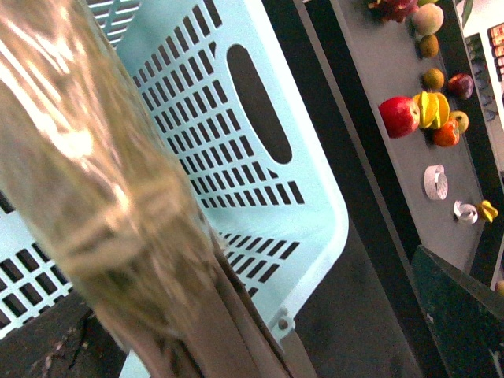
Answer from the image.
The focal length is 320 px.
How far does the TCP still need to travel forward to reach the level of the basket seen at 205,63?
8.4 inches
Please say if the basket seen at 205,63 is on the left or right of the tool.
Left
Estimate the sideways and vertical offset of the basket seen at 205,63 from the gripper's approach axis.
Left: 2.0 inches; up: 1.1 inches
